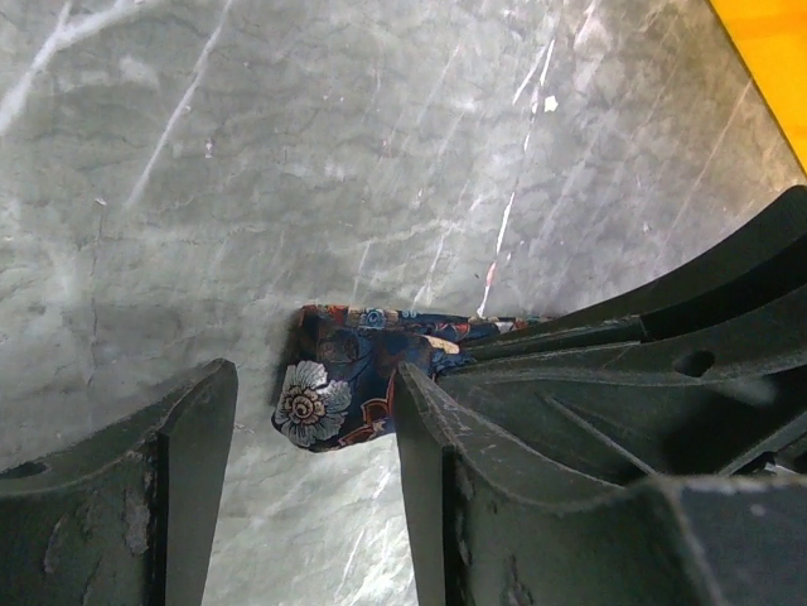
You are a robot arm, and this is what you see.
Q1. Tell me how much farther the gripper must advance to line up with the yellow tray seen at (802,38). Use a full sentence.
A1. Depth-wise, along the approach, the yellow tray lies in front of the fingers by 17.5cm.

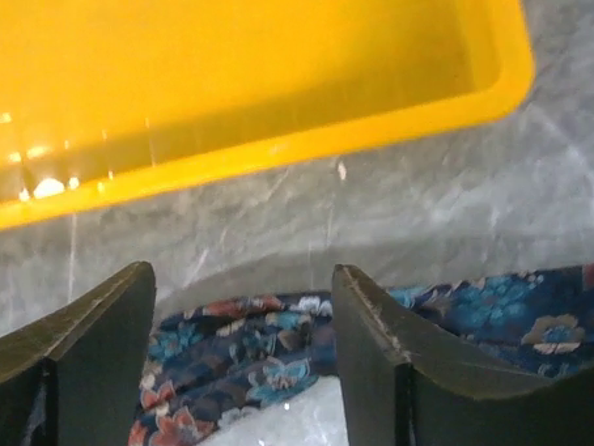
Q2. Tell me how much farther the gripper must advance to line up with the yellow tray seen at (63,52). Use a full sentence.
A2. Depth-wise, along the approach, the yellow tray lies in front of the fingers by 19.9cm.

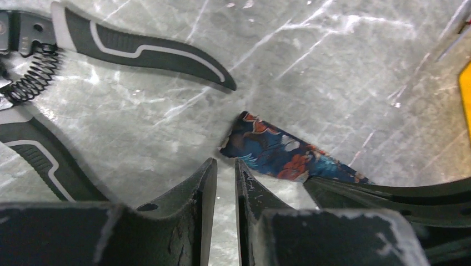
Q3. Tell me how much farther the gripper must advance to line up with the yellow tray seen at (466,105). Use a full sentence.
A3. Depth-wise, along the approach, the yellow tray lies in front of the fingers by 14.8cm.

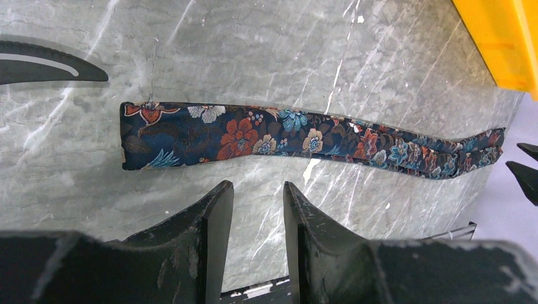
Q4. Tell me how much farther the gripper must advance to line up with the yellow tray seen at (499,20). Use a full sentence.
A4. Depth-wise, along the approach, the yellow tray lies in front of the fingers by 21.8cm.

